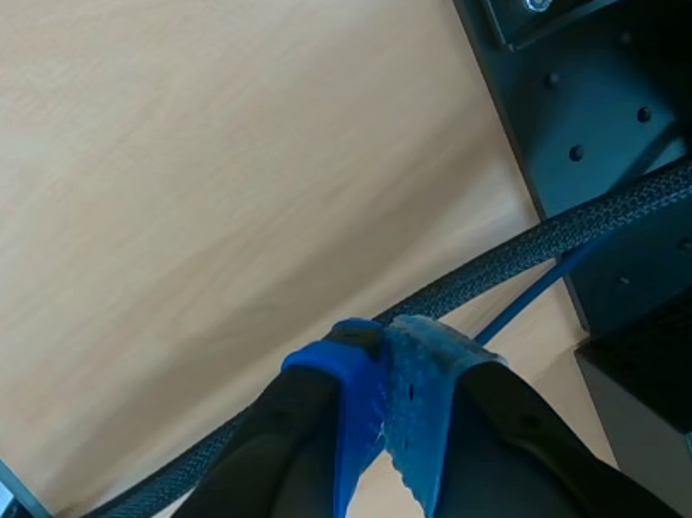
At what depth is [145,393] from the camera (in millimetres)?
262

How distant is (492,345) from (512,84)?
10.8 cm

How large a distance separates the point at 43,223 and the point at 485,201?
0.550 feet

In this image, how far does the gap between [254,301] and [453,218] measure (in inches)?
3.37

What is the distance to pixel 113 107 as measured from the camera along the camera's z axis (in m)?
0.233

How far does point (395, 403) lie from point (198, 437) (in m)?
0.165

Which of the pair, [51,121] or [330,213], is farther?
[330,213]

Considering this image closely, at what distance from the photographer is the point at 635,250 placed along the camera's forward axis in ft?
0.930

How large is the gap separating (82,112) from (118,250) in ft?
0.162

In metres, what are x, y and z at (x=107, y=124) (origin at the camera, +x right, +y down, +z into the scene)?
(-0.083, -0.046, 0.234)

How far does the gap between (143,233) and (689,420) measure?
0.206 meters

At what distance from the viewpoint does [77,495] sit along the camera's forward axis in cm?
26.7

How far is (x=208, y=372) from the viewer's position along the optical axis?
0.870 ft

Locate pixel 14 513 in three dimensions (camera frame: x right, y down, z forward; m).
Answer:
(-0.151, 0.116, 0.287)

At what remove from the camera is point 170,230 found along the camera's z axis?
0.814 ft

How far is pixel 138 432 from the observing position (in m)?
0.265

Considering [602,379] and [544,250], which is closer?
[544,250]

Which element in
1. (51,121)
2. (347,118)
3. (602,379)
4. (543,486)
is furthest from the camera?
(602,379)

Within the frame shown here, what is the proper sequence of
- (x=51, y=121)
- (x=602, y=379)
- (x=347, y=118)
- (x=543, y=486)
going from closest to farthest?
1. (x=543, y=486)
2. (x=51, y=121)
3. (x=347, y=118)
4. (x=602, y=379)

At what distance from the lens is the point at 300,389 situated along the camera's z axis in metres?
0.101

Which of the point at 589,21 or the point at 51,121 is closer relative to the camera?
the point at 51,121

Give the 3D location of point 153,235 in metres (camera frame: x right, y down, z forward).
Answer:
(-0.071, -0.009, 0.247)

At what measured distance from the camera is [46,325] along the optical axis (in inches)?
9.71
